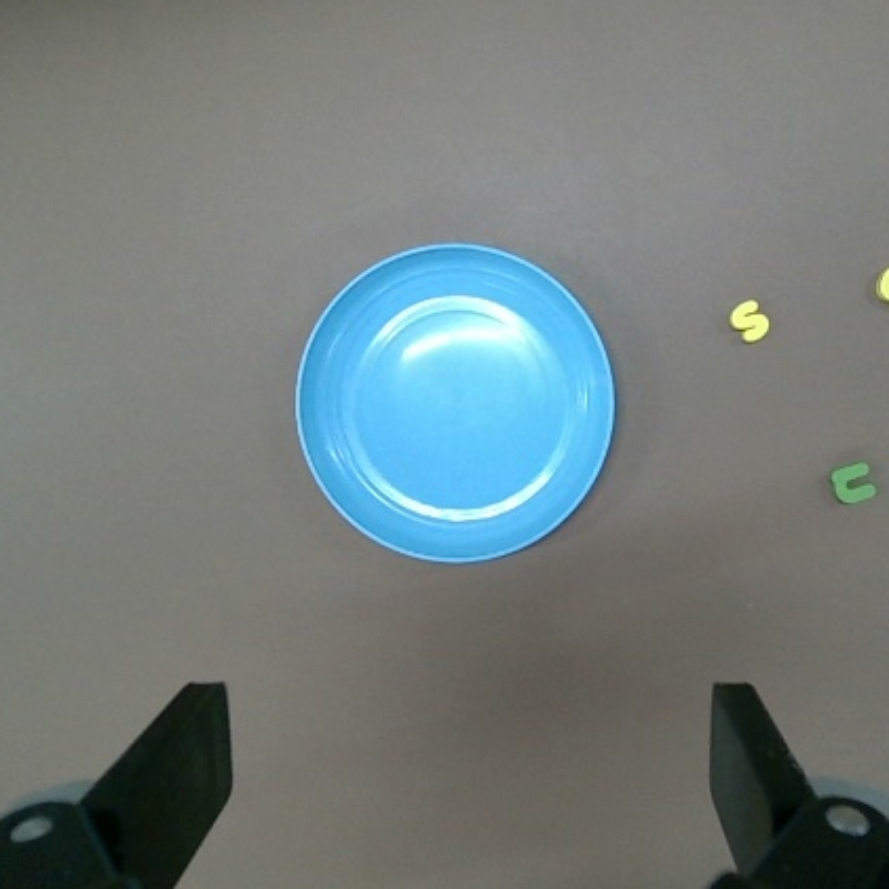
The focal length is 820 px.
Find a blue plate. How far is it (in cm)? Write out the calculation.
Position in the image: (455, 381)
Edges: (296, 403), (613, 403)
Size in the image = 613 - 296 = 317 px
True size ≈ 19.7 cm
Distance = focal length × true size / size in the image = 820 × 19.7 / 317 = 51.0 cm
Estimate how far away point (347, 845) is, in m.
0.544
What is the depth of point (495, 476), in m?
0.525
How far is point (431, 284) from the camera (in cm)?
51.9
